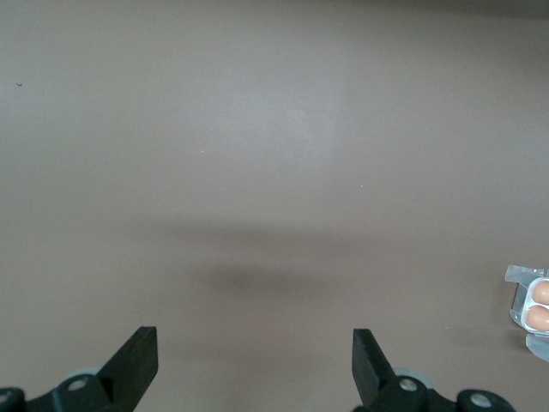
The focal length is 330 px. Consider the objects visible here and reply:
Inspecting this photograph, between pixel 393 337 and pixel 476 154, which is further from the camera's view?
pixel 393 337

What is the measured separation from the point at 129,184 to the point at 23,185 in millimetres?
179

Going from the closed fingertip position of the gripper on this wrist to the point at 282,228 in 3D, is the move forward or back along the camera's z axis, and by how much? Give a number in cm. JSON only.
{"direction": "forward", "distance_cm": 41.1}

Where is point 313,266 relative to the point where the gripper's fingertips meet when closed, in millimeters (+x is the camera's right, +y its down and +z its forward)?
(74, 38, 421)

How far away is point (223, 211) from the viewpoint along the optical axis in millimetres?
570

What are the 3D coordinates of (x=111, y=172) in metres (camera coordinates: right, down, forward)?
(-0.280, -0.063, 0.558)

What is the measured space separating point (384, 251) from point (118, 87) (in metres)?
0.53

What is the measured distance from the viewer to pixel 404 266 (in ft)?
1.93

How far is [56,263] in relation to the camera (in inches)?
22.73

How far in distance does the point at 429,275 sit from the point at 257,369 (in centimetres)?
35.5

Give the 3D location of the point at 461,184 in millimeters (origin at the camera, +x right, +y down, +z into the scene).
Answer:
(317, -43, 570)

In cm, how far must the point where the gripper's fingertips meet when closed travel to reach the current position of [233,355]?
49.2

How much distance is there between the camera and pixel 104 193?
56.2cm

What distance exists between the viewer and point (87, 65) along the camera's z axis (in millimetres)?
533

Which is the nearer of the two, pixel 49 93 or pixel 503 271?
pixel 49 93

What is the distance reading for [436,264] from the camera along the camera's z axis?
0.59m

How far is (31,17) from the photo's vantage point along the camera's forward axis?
1.715 ft

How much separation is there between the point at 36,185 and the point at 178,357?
38.8 cm

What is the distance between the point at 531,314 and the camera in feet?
1.87

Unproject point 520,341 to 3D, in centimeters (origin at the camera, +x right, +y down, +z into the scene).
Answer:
(45.0, 24.3, 61.0)

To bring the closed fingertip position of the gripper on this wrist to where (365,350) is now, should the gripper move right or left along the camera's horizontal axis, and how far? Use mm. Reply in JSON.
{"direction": "right", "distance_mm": 45}

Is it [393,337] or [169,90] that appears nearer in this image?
[169,90]

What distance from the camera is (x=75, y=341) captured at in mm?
597

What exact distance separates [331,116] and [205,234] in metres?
0.29
